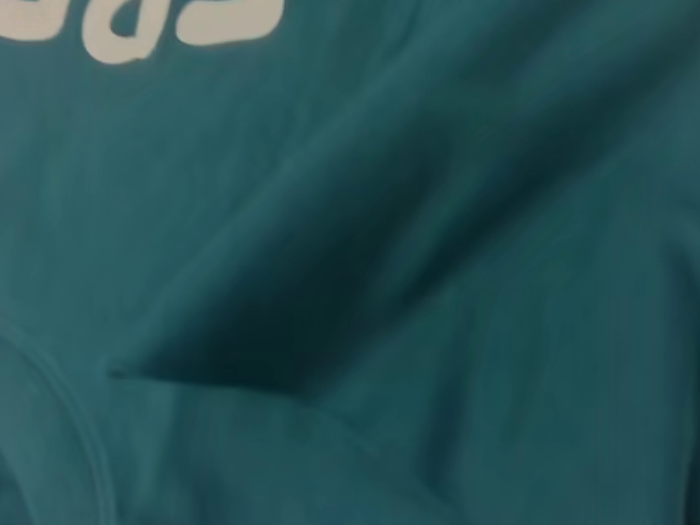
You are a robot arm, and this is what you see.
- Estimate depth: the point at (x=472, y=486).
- Approximately 22.5 cm.
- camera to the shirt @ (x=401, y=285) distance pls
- 23.9 cm.
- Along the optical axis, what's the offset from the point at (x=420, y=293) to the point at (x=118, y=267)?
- About 4.9 cm.
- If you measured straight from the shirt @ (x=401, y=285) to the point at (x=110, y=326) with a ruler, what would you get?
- Around 9.0 cm, point to point.
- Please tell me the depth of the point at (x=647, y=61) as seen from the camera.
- That's 22.3 cm.
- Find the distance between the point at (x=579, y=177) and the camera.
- Close to 22.6 cm.
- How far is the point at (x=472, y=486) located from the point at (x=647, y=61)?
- It's about 9.8 cm.
